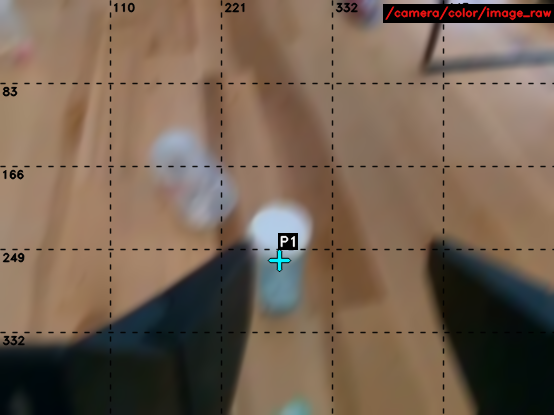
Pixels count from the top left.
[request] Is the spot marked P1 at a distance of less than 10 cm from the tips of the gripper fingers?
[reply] yes
